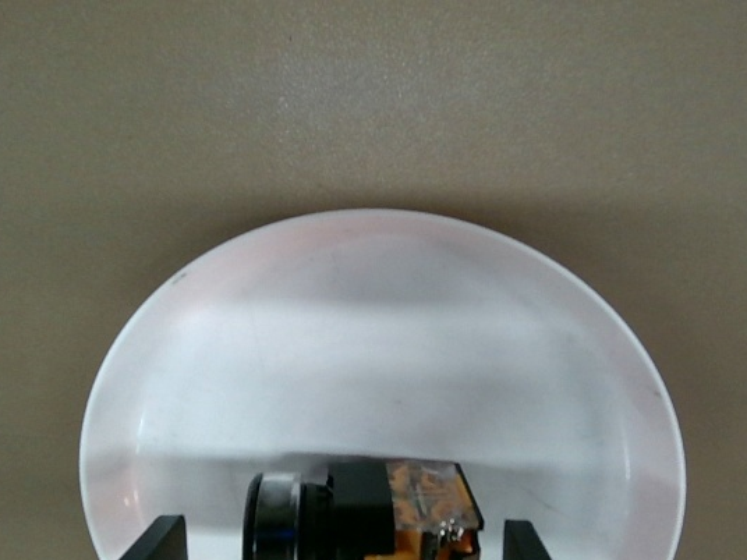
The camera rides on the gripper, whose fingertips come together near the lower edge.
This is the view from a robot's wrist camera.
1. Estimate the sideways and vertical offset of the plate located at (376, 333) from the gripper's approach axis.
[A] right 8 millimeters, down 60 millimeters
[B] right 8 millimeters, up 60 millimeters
B
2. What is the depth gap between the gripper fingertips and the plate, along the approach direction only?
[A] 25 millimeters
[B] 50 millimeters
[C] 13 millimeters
C
